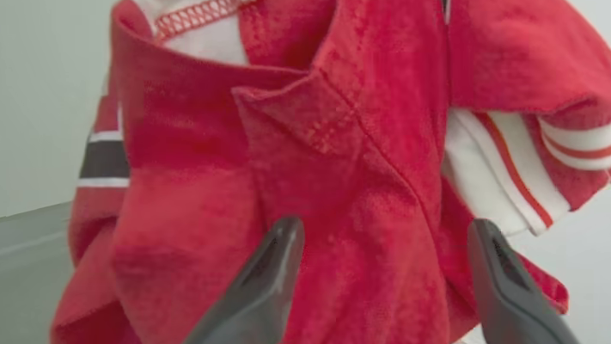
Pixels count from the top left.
Find the distance between pixel (21,68) and the camera. Approximately 72.3 cm
Say whether pixel (1,206) is located less than 100 cm from the camera that shot this. Answer yes or no. Yes
How far is pixel (385,117) from me, looking through this camera? Approximately 11.1 cm
Is pixel (183,33) in excess of 9 cm from the lens? Answer yes or no. Yes
